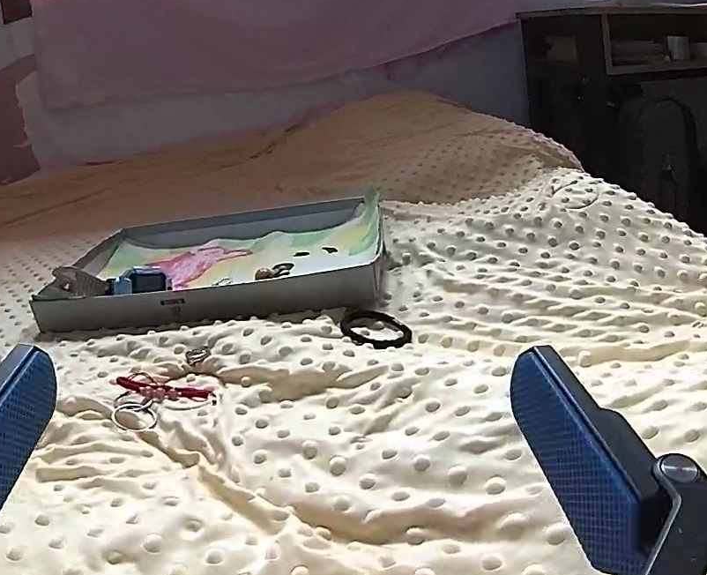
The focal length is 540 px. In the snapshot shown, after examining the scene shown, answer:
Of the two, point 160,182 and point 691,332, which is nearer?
point 691,332

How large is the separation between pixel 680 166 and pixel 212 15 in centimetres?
119.7

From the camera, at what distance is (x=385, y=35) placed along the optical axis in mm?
1257

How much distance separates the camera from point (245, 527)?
25.2cm

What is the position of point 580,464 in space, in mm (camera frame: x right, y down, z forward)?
(39, 31, 84)

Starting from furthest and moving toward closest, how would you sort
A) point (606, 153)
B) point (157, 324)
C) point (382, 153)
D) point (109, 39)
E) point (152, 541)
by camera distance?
1. point (109, 39)
2. point (606, 153)
3. point (382, 153)
4. point (157, 324)
5. point (152, 541)

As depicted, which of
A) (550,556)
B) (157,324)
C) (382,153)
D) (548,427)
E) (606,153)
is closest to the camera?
(548,427)

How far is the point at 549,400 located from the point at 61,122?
1541 mm

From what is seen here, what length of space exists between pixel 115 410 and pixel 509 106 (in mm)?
1315

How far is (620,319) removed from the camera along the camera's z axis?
373 mm

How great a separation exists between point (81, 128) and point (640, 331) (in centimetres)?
142.6

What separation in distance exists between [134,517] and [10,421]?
190 millimetres

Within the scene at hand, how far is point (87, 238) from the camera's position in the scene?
734 mm

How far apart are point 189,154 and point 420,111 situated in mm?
598

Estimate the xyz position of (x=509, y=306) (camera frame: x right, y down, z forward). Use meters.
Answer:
(0.125, 0.018, 0.421)

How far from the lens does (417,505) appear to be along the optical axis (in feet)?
0.81

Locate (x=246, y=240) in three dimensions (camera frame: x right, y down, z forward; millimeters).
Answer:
(-132, -57, 659)

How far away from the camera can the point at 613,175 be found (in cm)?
111.3

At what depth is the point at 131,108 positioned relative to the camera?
130.1 cm

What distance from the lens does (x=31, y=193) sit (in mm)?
1201

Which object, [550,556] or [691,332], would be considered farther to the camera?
[691,332]

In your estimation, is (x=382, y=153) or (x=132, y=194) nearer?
(x=382, y=153)

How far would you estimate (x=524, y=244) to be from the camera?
0.49 m
